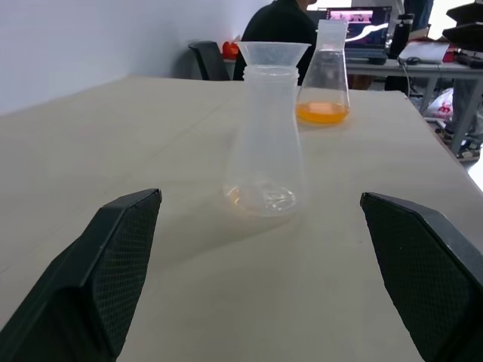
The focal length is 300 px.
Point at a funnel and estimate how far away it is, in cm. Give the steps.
Pixel: (259, 53)
Opposite edges: (241, 53), (302, 54)
Span in the image = sqrt((302 - 241)**2 + (54 - 53)**2) = 61 px
Actual span ~ 4.7 cm
Distance = focal length * actual span / span in the image = 300 * 4.7 / 61 = 23.1 cm
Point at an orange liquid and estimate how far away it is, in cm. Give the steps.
Pixel: (312, 112)
Opposite edges: (321, 123), (323, 102)
Span in the image = sqrt((323 - 321)**2 + (123 - 102)**2) = 21 px
Actual span ~ 3.3 cm
Distance = focal length * actual span / span in the image = 300 * 3.3 / 21 = 47.1 cm
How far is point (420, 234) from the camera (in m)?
0.070
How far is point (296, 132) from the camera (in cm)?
25.4
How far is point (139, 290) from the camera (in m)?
0.082
